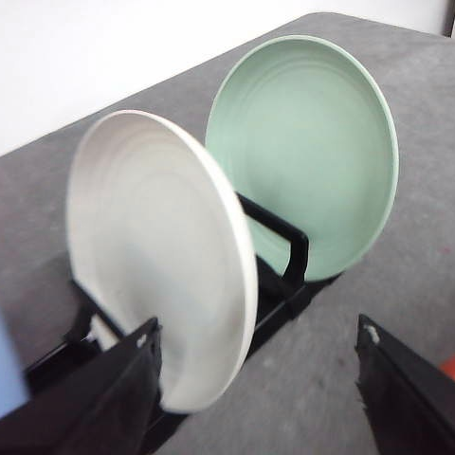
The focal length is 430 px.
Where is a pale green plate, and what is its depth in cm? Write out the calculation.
Location: (300, 136)
Edge pixels: (243, 58), (381, 230)
Span in pixels = sqrt((381 - 243)^2 + (230 - 58)^2) = 221 px
Actual span ≈ 19.0 cm
Distance = focal length * actual span / span in pixels = 430 * 19.0 / 221 = 37.0 cm
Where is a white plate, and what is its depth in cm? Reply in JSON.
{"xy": [159, 241], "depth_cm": 31.9}
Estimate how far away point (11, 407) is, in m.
0.175
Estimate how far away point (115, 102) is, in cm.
69.1
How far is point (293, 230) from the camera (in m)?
0.348
